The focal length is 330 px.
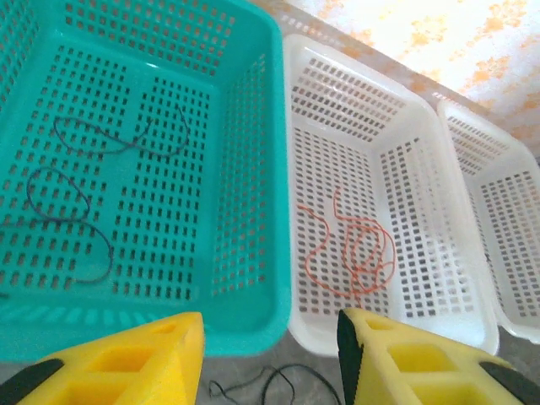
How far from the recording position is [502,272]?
0.570 meters

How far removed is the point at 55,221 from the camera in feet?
0.916

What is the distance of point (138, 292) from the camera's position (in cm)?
29.1

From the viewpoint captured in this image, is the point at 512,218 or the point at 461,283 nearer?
the point at 461,283

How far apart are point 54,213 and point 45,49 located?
180 millimetres

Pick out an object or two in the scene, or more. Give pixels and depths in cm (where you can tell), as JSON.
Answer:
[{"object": "orange-red cable", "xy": [358, 253]}, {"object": "teal perforated plastic basket", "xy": [253, 169], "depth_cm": 31.0}]

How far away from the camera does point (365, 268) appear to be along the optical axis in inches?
16.80

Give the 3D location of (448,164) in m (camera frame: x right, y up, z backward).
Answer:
(0.243, 0.051, -0.440)

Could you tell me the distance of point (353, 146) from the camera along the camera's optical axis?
0.517 metres

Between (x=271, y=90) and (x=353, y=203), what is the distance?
0.215 meters

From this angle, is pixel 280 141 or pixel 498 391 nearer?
pixel 498 391

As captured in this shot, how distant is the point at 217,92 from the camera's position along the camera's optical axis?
0.417 metres

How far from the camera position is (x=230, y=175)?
1.121ft

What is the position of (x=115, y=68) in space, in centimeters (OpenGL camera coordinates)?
(-16.9, 15.1, -37.0)

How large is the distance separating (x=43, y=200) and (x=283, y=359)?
267 millimetres

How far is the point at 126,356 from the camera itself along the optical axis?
0.072 m

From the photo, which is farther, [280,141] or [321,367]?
[321,367]

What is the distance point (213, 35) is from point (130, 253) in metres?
0.255
